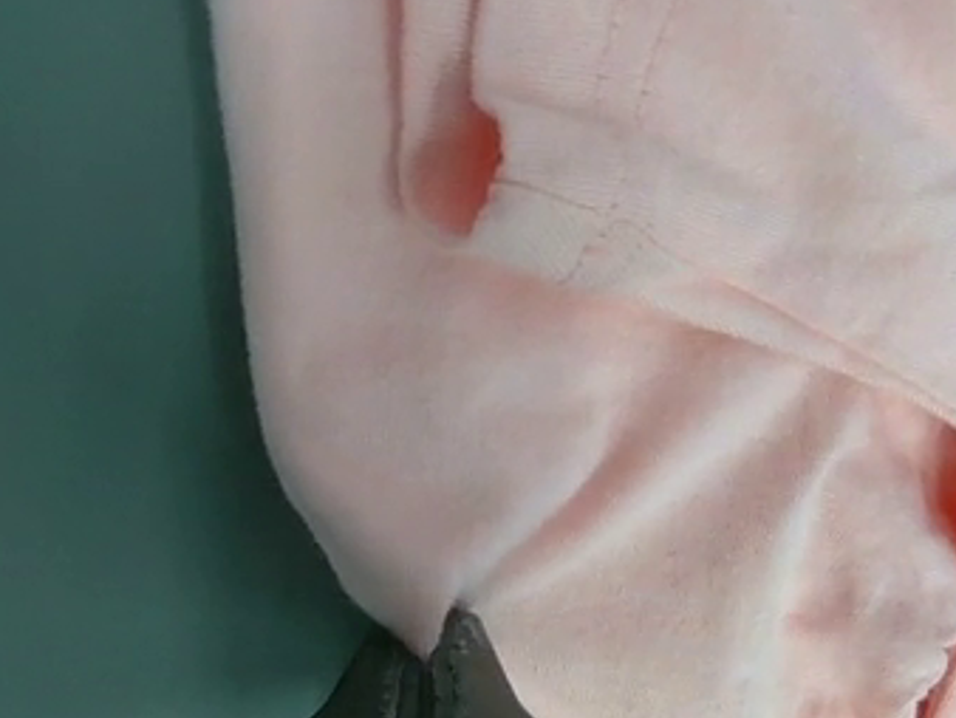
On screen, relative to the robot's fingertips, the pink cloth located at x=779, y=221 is higher.
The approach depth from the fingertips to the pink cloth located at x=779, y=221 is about 3.5 cm.
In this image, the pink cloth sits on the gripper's right.
